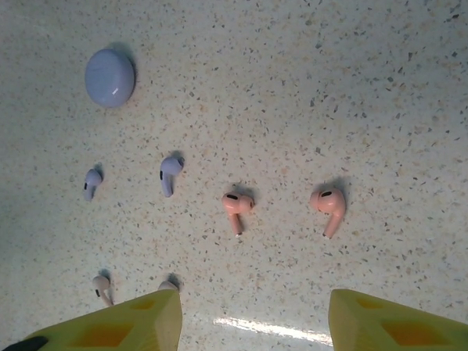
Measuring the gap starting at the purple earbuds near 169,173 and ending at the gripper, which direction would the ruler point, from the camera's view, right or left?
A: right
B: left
A: right
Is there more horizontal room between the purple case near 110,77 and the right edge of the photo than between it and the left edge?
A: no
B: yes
B: yes
